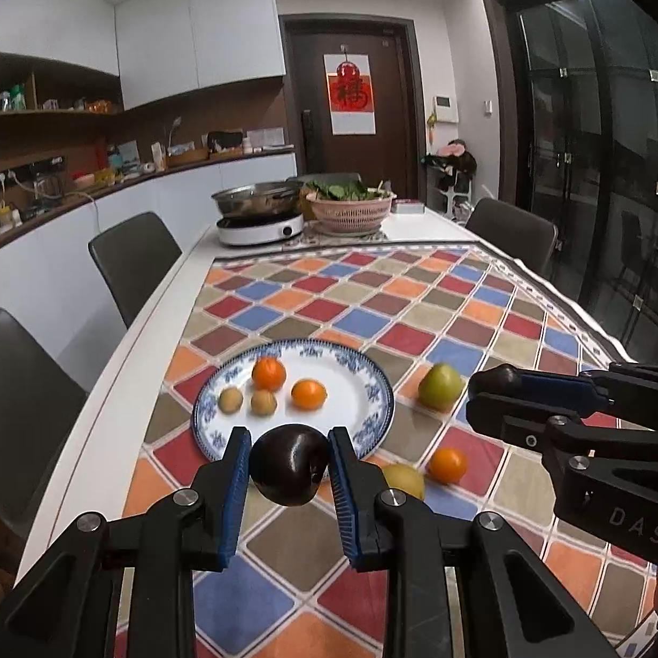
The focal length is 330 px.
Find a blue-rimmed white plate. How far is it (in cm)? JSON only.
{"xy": [359, 403], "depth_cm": 34.7}
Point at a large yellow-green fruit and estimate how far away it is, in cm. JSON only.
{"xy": [400, 475], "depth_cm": 22.6}
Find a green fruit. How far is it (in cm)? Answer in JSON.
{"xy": [439, 389], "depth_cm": 30.7}
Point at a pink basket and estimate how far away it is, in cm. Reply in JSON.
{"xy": [341, 217], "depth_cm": 79.6}
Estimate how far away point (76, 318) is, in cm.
100.5
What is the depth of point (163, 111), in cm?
165.7
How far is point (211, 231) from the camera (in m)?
1.068
